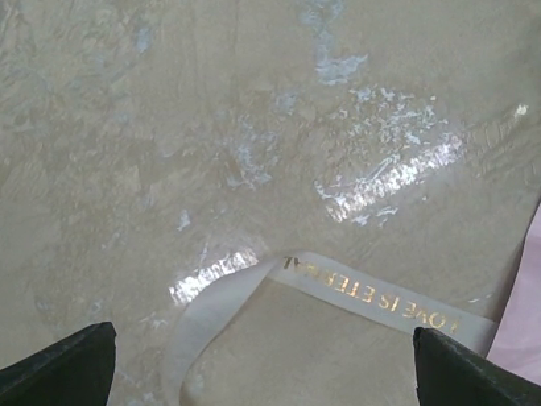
Q: Check whether the ribbon at (375, 299) lies right of the TCP. Answer yes or no.
A: yes
Q: Tell me how much farther the gripper must advance to line up with the ribbon at (375, 299). In millimetres, please. No need to be exact.
A: 106 mm
